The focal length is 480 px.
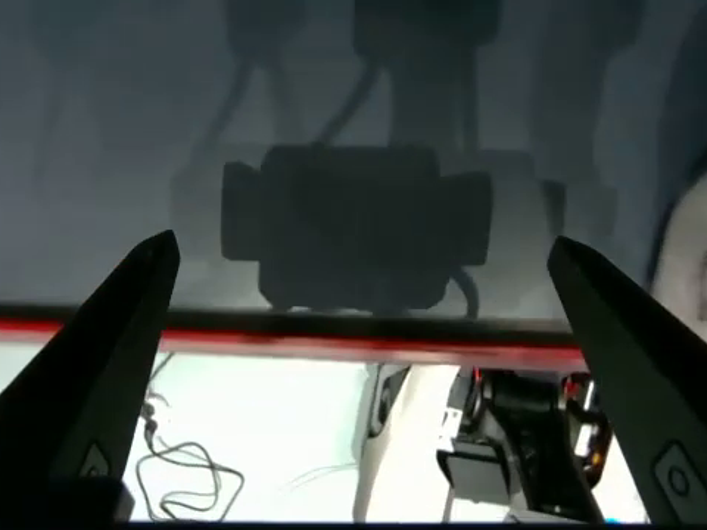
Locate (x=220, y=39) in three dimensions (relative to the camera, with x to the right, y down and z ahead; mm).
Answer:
(-44, -74, 158)

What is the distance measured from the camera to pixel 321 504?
1.20 meters

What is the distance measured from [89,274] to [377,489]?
0.92m

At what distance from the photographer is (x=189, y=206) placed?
0.17 m

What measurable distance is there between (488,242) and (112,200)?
0.430ft

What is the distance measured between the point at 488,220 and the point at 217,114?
0.10m

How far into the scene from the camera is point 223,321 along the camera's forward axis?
6.87 inches

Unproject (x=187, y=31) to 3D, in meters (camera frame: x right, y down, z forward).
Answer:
(-0.054, -0.076, 0.157)

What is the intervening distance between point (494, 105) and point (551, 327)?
81 millimetres

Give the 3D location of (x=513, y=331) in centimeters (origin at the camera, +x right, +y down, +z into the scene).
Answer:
(5.6, 2.4, 17.7)

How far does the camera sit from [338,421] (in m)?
1.13

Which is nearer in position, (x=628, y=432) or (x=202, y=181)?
(x=628, y=432)

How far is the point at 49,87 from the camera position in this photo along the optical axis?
0.16 meters

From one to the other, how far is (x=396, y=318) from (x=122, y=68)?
0.13 m

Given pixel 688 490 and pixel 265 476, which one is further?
pixel 265 476

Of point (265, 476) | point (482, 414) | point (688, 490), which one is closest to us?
point (688, 490)

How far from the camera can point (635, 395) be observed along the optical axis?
0.10 m

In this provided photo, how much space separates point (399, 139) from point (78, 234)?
11.7 cm

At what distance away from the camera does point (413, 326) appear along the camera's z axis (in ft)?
0.58

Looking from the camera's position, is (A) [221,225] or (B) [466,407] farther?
(B) [466,407]

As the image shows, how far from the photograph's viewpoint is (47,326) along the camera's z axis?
0.18 metres

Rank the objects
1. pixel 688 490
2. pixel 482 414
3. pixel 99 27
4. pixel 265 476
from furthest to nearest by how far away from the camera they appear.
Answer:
1. pixel 265 476
2. pixel 482 414
3. pixel 99 27
4. pixel 688 490

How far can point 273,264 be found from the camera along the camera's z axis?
0.17 metres
